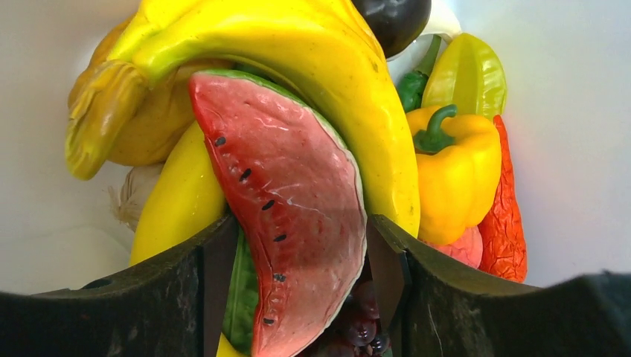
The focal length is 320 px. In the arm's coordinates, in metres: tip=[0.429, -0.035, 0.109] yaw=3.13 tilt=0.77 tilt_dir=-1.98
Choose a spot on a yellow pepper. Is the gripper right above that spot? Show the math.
Yellow pepper: at (456, 140)
Spot straight below the gripper: (303, 220)
Gap right in the picture ≈ 0.093 m
Gap up in the picture ≈ 0.033 m
Picture right, in the arm's axes = (cos(yaw), sin(yaw)) = (cos(3.13), sin(3.13)) = (-1.000, 0.012)
Picture up, in the arm's axes = (-sin(yaw), cos(yaw)) = (-0.012, -1.000)
Move = gap right × picture right + gap up × picture up = 0.093 × (-1.000, 0.012) + 0.033 × (-0.012, -1.000) = (-0.093, -0.032) m
New position = tip + move = (0.429, -0.035) + (-0.093, -0.032) = (0.336, -0.067) m
Length of the move = √((-0.093)² + (-0.032)²) = 0.098 m
Lined up (within 0.02 m)? 0.098 ≥ 0.02, so no
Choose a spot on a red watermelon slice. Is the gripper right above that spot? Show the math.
Red watermelon slice: at (281, 158)
Spot straight below the gripper: (303, 220)
Gap right in the picture ≈ -0.012 m
Gap up in the picture ≈ 0.030 m
Picture right, in the arm's axes = (cos(yaw), sin(yaw)) = (cos(3.13), sin(3.13)) = (-1.000, 0.012)
Picture up, in the arm's axes = (-sin(yaw), cos(yaw)) = (-0.012, -1.000)
Move = gap right × picture right + gap up × picture up = -0.012 × (-1.000, 0.012) + 0.030 × (-0.012, -1.000) = (0.012, -0.030) m
New position = tip + move = (0.429, -0.035) + (0.012, -0.030) = (0.441, -0.065) m
Length of the move = √(0.012² + (-0.030)²) = 0.032 m
Lined up (within 0.02 m)? 0.032 ≥ 0.02, so no
